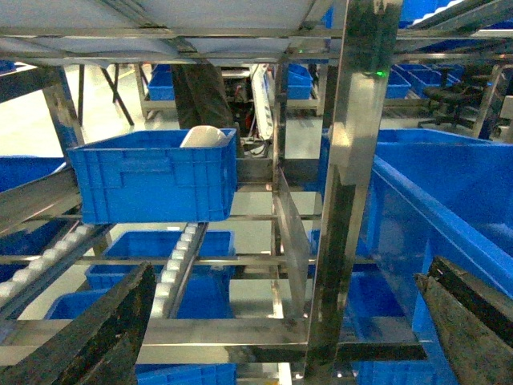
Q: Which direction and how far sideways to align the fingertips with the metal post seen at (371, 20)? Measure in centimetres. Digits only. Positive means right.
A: +6.5
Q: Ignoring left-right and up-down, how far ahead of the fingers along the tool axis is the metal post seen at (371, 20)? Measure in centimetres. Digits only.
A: 17.7
